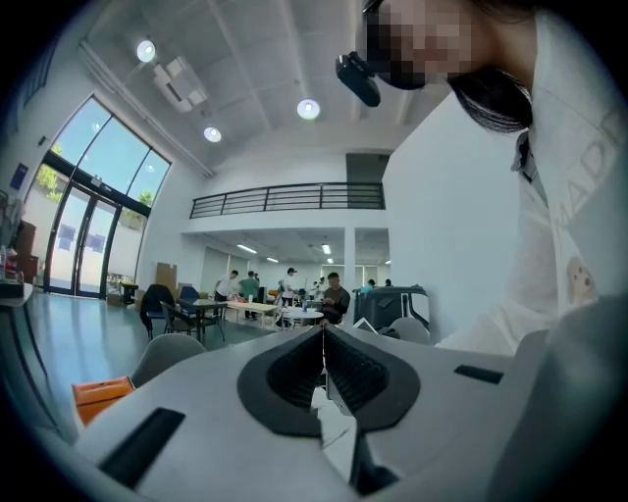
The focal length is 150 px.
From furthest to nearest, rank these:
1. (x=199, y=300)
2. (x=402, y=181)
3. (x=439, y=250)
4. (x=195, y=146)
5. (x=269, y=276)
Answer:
(x=269, y=276) > (x=195, y=146) > (x=402, y=181) > (x=199, y=300) > (x=439, y=250)

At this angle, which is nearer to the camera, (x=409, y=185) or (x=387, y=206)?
(x=409, y=185)

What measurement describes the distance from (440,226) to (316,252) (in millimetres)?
3787

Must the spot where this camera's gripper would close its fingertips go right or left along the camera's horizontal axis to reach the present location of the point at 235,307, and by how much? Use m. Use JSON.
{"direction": "left", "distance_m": 1.827}

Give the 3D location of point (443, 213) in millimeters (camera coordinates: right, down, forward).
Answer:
(1438, -446, 1398)

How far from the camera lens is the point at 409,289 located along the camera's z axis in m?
1.425

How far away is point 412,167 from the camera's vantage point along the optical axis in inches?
80.93

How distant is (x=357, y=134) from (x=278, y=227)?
335.8 centimetres

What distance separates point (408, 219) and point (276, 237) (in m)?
3.303

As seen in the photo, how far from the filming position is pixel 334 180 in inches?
139.35

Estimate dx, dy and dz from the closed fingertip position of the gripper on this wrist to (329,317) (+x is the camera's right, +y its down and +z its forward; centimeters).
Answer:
(14.4, 93.3, 199.6)

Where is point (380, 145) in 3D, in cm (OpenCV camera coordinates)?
(164.9, -286.8, 333.3)

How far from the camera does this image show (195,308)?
165.9 centimetres

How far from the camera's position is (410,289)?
1.420 meters

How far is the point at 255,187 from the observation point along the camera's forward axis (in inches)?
148.00

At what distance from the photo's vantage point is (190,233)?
3.779 meters

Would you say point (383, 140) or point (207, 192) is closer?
point (383, 140)

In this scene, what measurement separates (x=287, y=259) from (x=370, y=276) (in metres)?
3.131

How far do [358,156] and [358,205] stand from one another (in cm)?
162.0

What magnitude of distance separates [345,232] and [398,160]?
1.936 metres

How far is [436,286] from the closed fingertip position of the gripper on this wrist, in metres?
1.939

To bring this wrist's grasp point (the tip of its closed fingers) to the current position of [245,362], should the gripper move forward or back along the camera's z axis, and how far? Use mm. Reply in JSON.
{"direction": "back", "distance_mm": 55}

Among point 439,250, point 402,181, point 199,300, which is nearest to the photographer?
point 439,250

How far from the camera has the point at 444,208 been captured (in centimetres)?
135.9

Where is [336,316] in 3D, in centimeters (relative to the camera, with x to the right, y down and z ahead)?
(25.8, 98.4, 213.2)

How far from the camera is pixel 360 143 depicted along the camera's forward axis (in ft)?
11.231
